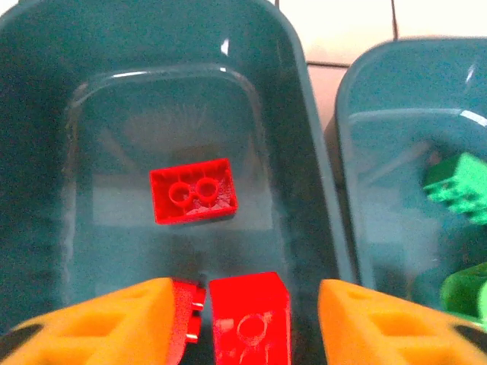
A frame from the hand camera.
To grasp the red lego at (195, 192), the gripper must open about 3 cm.
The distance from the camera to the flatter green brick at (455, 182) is 19 cm.
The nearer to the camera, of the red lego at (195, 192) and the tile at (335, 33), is the red lego.
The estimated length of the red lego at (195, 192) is 5 cm.
